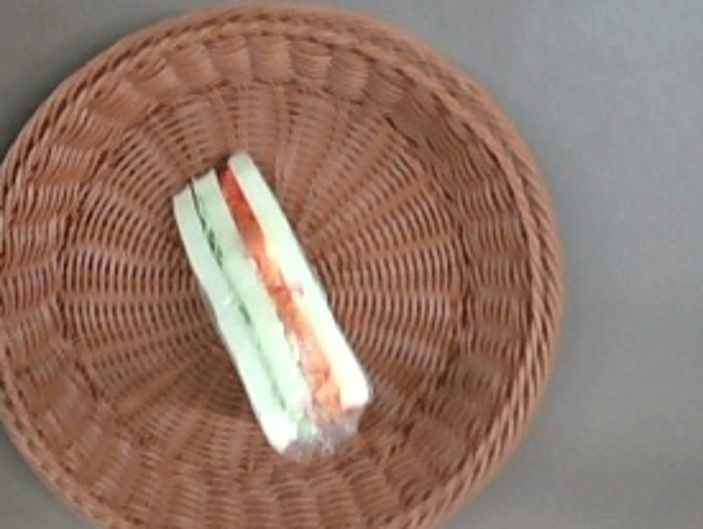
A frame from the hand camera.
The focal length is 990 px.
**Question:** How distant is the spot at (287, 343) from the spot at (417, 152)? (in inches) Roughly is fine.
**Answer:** approx. 6 inches

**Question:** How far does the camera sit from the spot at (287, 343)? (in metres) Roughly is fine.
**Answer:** approx. 0.44 metres

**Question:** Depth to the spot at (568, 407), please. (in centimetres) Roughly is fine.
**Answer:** approx. 58 centimetres

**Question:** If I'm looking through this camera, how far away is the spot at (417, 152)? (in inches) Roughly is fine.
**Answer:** approx. 21 inches

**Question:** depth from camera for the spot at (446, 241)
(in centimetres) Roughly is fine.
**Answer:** approx. 53 centimetres

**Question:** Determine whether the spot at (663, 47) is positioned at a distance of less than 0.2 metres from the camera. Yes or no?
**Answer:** no

